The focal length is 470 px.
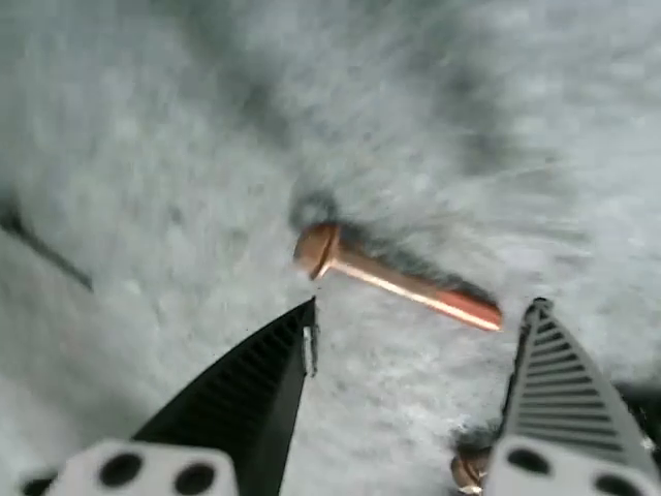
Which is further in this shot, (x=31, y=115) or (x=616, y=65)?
(x=31, y=115)

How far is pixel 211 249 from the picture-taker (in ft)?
0.585

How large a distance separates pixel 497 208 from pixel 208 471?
12.5 cm

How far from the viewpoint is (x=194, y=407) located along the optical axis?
0.298 ft

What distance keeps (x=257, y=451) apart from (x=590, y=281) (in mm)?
140

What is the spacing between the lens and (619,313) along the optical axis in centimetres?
17.6

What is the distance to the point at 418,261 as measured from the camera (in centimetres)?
17.3

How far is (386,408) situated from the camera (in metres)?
0.213

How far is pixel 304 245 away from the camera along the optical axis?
0.172m

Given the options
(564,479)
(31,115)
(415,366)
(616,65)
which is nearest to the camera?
(564,479)

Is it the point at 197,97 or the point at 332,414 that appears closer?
the point at 197,97

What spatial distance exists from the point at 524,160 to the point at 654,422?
12.2 centimetres

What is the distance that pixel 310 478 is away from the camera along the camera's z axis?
245 millimetres

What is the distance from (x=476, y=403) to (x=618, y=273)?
0.081 m

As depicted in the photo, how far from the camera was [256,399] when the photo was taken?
9.7 centimetres

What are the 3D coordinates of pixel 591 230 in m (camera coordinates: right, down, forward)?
(0.089, -0.007, 0.161)

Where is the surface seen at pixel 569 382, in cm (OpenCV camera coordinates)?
(4.8, 2.7, 9.3)

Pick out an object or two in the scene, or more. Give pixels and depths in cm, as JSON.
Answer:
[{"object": "lone copper bolt", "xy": [399, 279], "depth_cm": 17.7}]
